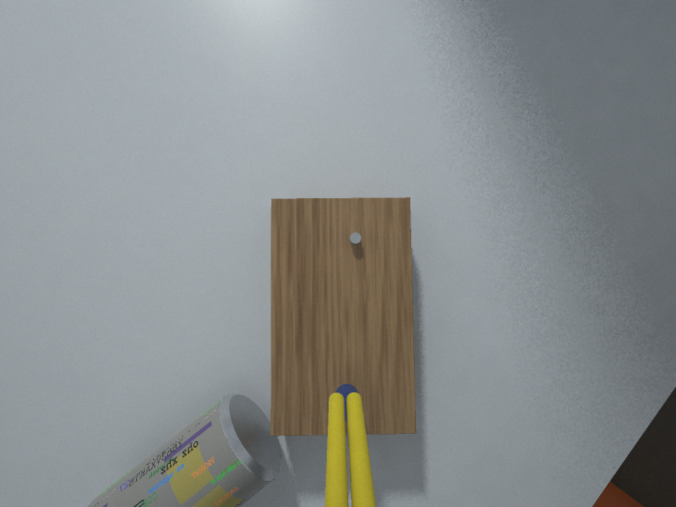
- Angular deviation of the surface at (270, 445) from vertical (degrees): 0 deg
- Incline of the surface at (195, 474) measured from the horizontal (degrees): 15 deg
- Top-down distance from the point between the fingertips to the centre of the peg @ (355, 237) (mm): 74 mm
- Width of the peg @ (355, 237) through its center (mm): 8 mm
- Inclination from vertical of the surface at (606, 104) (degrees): 90 deg
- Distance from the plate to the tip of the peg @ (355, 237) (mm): 8 mm
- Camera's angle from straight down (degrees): 4 deg
